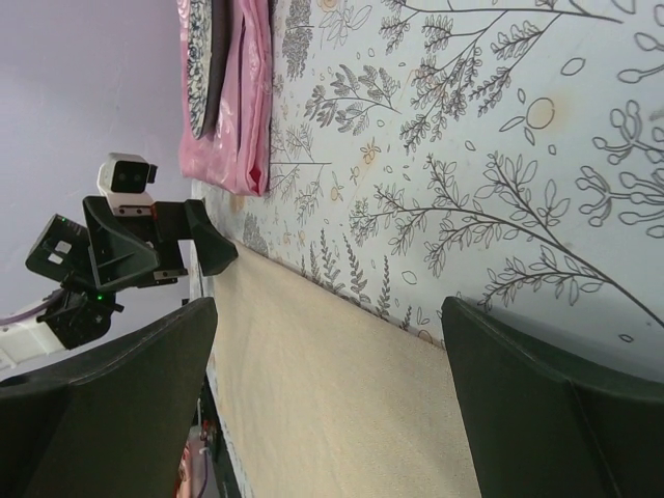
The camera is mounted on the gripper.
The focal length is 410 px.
Is the surface at x=145, y=182 farther from the camera than the surface at x=478, y=188?
yes

Quick one: depth of the surface at x=341, y=111 in centimetres? No need to be exact.
Around 23 cm.

Report the depth value at the surface at x=598, y=144. (in centimetres) No need to be exact.
Maybe 10 cm.

What's the depth of the surface at x=499, y=296 in this frame in centimetres? No need to be exact.
Looks like 13 cm.

What's the camera's distance to the surface at x=304, y=49 in centimetres? No need to be exact.
27 cm.

how far away is the surface at x=326, y=135 from the camera in this shot
(in centimetres) No need to be exact.
Its depth is about 25 cm.

